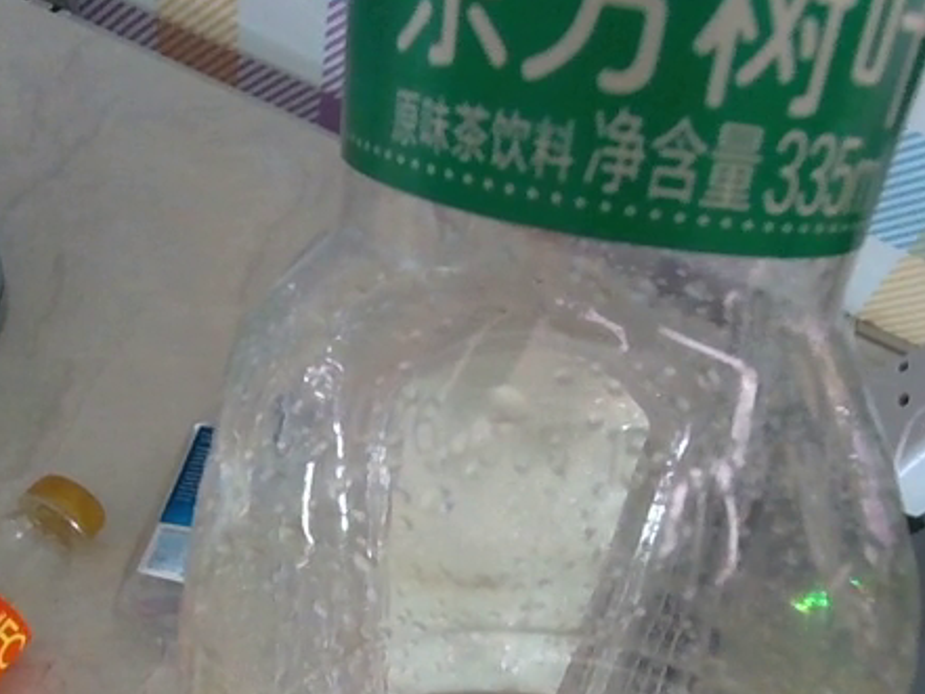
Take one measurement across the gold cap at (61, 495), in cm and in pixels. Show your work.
Actual size: about 3.8 cm
Opposite edges: (40, 479), (102, 525)
Size in the image = sqrt((102 - 40)^2 + (525 - 479)^2) = 77 px
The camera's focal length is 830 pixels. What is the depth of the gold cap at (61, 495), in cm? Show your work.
Distance = focal length * actual size / size in the image = 830 * 3.8 / 77 = 41.0 cm
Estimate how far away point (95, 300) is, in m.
0.55
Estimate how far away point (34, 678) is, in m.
0.41
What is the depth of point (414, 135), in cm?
6.5
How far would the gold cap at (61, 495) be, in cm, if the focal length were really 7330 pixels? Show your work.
Distance = focal length * actual size / size in the image = 7330 * 3.8 / 77 = 361.7 cm
